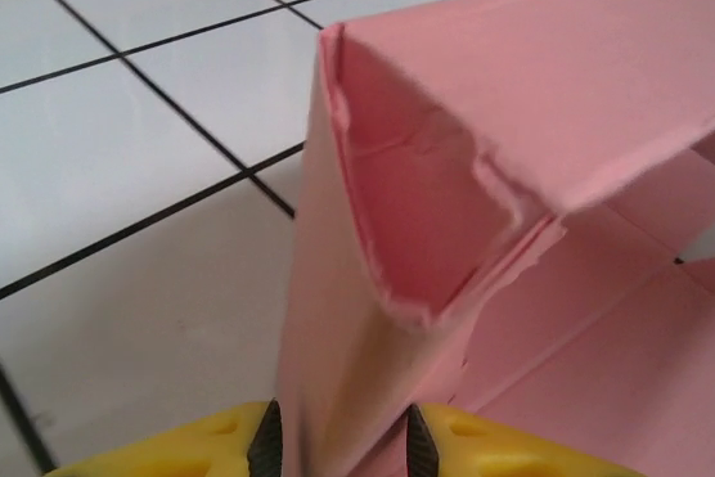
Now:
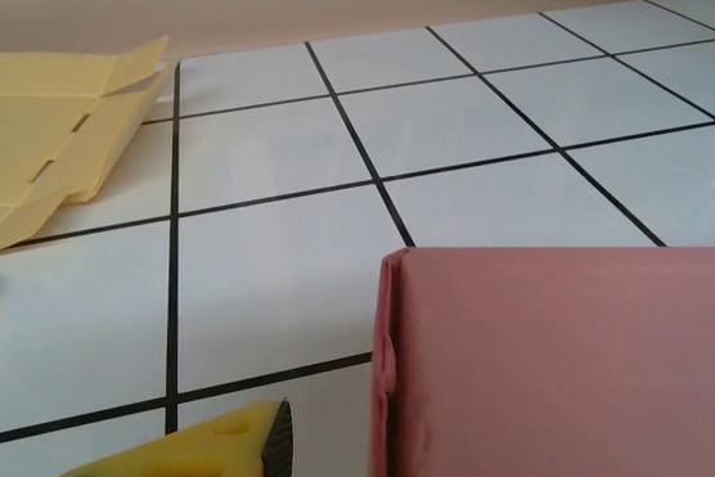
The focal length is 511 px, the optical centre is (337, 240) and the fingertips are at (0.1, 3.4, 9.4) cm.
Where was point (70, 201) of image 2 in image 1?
out of view
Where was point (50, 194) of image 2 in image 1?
out of view
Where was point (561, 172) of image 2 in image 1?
[291, 25]
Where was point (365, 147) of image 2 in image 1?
[90, 24]
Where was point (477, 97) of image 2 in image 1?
out of view
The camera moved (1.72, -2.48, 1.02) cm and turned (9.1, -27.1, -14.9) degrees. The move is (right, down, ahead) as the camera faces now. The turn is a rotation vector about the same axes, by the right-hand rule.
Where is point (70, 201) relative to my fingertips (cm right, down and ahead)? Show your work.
Match in image 1: out of view, so can't triangulate
Estimated depth: about 24.6 cm
Right of the camera = (x - centre x) * depth / focal length = (70 - 337) * 24.6 / 511 = -12.9 cm
Down from the camera = (y - centre y) * depth / focal length = (201 - 240) * 24.6 / 511 = -1.9 cm
From the fingertips = (right, down, depth) - fingertips = (-12.9, -1.9, 24.6) - (0.1, 3.4, 9.4) = (-13.0, -5.3, 15.2) cm
Would closing now pinch that exact spot? no
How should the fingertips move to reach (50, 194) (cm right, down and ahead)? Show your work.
Match in image 1: out of view, so can't triangulate
Estimated depth: about 24.1 cm
Right of the camera: about -13.7 cm
Down from the camera: about -2.2 cm
From the fingertips = (right, down, depth) - fingertips = (-13.7, -2.2, 24.1) - (0.1, 3.4, 9.4) = (-13.8, -5.6, 14.7) cm
Would closing now pinch that exact spot? no
